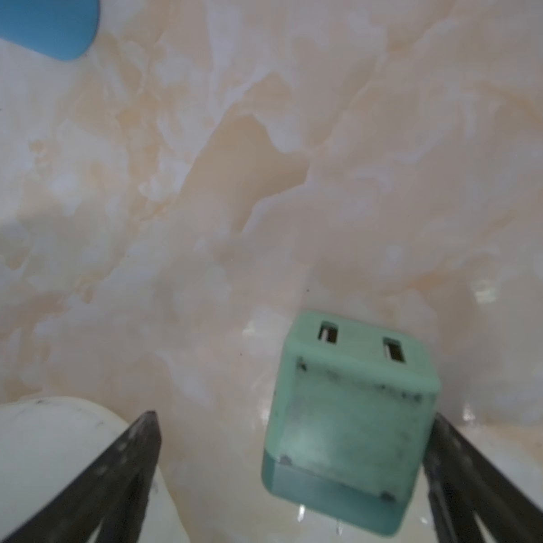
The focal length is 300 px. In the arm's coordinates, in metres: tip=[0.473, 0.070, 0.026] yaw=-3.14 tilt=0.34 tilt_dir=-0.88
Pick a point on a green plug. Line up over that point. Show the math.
Green plug: pixel (350, 417)
Where the gripper would land: (294, 439)
Gap right in the image ≈ 0.016 m
Gap up in the image ≈ 0.019 m
Image right, in the arm's axes = (cos(yaw), sin(yaw)) = (cos(-3.14), sin(-3.14)) = (-1.000, -0.002)
Image up, in the arm's axes = (-sin(yaw), cos(yaw)) = (0.002, -1.000)
Move = gap right × image right + gap up × image up = 0.016 × (-1.000, -0.002) + 0.019 × (0.002, -1.000) = (-0.016, -0.019) m
Goal = tip + move = (0.473, 0.070) + (-0.016, -0.019) = (0.457, 0.051) m
Length of the move = √((-0.016)² + (-0.019)²) = 0.025 m
Lined up already (within 0.02 m)? 0.025 ≥ 0.02, so no
